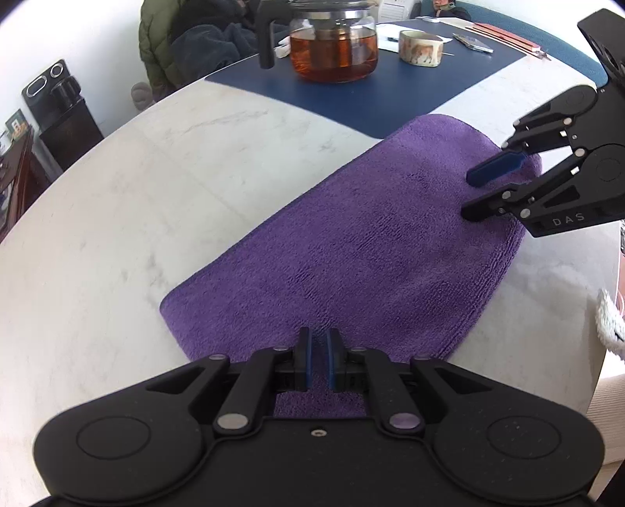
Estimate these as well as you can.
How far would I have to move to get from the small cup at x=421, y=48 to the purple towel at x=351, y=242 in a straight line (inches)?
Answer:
16.1 in
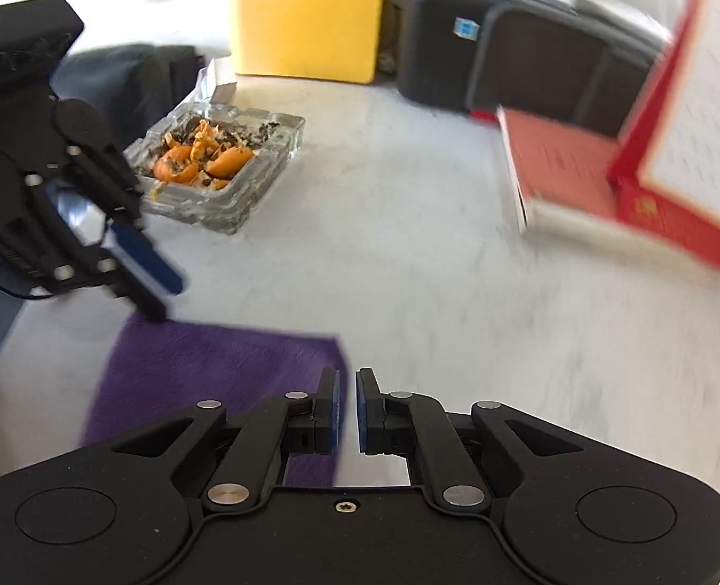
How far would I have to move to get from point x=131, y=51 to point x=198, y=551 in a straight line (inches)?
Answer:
28.5 in
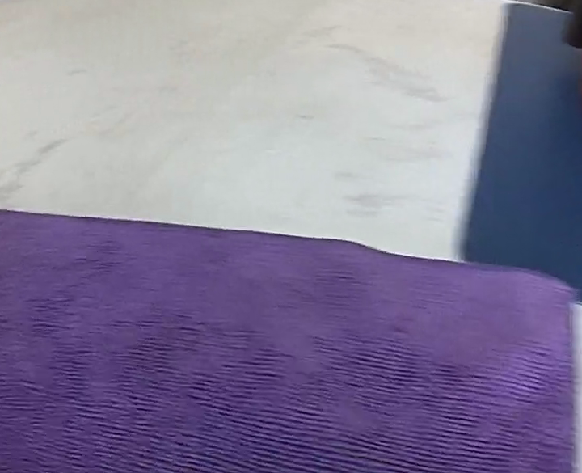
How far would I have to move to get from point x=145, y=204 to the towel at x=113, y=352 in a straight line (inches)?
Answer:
3.7 in
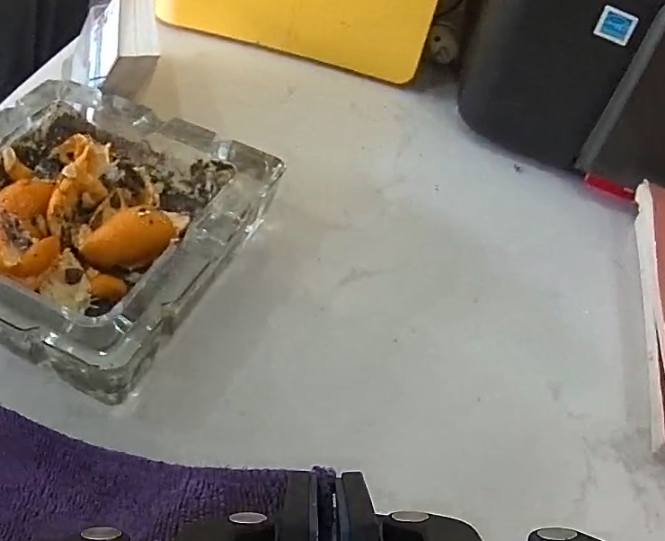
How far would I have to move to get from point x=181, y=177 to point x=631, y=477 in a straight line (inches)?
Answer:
9.7 in
